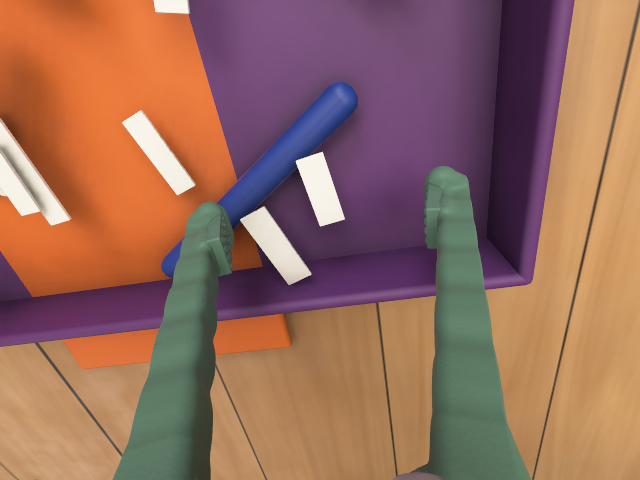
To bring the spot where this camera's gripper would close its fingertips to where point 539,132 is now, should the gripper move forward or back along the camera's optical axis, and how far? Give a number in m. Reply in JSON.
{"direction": "back", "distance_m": 0.028}

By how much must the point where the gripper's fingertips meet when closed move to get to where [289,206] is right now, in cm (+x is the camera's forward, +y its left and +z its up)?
(3.6, 2.1, 0.4)

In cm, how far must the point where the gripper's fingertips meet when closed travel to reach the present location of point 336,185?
3.4

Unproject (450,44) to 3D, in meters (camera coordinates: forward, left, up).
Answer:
(0.166, -0.064, 0.095)

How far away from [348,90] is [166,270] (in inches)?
5.92

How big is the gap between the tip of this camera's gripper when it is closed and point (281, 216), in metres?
0.048

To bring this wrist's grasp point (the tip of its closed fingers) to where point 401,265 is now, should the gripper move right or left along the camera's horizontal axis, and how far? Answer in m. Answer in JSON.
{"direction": "right", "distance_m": 0.046}

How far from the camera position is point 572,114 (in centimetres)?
18.8

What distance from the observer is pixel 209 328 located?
105 millimetres

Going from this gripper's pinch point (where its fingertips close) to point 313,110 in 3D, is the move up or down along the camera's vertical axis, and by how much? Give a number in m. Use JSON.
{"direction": "up", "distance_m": 0.047}

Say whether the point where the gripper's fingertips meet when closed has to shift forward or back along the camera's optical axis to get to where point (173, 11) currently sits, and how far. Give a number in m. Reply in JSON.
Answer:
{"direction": "back", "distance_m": 0.037}

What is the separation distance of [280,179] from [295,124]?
0.030m

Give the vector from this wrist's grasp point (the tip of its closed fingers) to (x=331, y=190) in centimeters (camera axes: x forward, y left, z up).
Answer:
(0.0, -0.3, 0.8)

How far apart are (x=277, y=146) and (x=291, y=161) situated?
1.0cm

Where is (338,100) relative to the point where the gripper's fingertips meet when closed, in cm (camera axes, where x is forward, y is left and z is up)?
(-1.0, -0.6, 5.0)

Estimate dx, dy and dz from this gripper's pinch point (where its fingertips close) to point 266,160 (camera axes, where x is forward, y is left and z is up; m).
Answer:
(0.007, 0.031, 0.025)

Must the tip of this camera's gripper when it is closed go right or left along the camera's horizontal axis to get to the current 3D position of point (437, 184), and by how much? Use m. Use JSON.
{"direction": "right", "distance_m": 0.048}

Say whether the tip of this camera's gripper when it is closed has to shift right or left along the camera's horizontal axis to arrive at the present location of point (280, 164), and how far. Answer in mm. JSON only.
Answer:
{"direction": "left", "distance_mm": 23}

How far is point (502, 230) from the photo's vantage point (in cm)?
19.1

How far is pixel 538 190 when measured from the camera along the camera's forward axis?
0.155 m
